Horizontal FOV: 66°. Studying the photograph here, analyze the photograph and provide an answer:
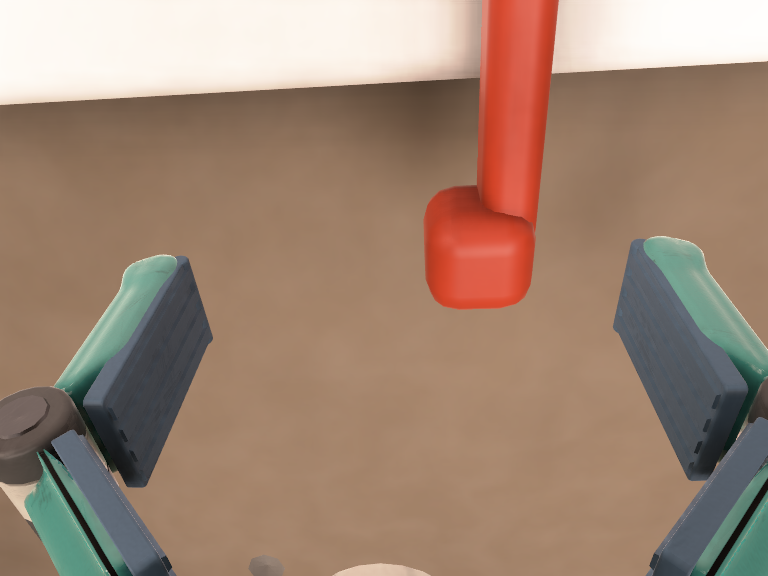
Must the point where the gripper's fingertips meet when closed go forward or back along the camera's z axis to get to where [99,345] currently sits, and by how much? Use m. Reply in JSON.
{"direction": "back", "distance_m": 0.029}

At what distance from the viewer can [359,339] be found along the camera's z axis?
0.363m

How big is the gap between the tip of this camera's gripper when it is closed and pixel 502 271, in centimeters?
7.4

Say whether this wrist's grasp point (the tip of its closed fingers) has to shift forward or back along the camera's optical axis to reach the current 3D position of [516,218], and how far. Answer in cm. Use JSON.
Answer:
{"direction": "forward", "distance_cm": 6.3}

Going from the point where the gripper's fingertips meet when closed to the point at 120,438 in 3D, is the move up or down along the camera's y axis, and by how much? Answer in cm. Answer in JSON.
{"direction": "down", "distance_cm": 2.6}

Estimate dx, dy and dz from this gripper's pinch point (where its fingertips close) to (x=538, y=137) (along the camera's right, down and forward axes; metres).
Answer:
(0.043, -0.047, 0.049)

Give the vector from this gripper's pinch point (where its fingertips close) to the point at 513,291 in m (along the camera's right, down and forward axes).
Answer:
(0.040, 0.001, 0.071)

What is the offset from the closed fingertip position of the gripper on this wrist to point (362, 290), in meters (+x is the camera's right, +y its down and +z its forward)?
(-0.018, 0.001, 0.204)

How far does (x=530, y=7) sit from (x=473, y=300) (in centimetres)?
9.5

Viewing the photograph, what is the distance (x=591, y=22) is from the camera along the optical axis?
195 mm

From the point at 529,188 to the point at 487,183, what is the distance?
0.014m

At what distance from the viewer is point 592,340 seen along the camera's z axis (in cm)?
35.7

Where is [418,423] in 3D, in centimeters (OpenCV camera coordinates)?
(2.4, 9.3, 40.7)

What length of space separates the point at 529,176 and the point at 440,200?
34mm

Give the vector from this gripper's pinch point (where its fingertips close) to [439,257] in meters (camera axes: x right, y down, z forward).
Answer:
(0.014, -0.011, 0.066)

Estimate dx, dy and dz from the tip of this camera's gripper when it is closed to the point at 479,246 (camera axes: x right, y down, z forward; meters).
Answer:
(0.027, -0.014, 0.061)

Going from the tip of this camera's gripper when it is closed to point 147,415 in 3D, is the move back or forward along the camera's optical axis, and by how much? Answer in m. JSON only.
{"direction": "back", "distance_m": 0.025}

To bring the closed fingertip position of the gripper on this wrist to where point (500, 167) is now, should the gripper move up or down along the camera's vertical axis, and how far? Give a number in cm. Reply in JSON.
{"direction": "up", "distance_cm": 3.9}

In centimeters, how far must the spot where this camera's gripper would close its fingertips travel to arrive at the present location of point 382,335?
22.6

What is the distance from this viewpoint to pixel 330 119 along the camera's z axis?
0.918 feet
